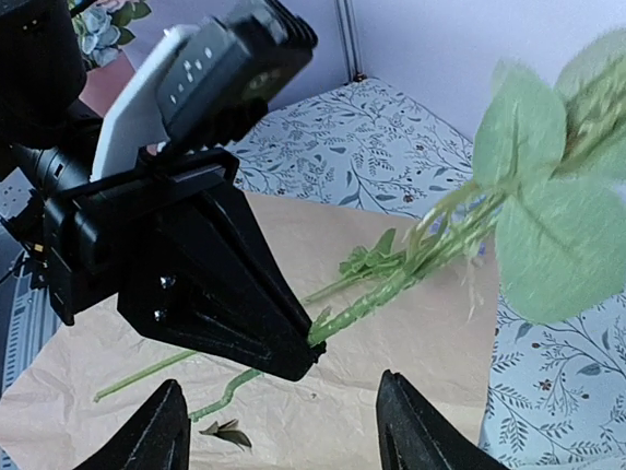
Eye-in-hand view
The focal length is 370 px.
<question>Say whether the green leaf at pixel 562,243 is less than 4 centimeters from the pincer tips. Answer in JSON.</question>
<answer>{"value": false}</answer>
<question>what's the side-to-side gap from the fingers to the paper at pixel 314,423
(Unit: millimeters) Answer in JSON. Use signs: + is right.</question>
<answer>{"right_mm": 35}</answer>
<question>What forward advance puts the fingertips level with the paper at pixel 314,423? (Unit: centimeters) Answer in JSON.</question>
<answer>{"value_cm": 14.0}</answer>
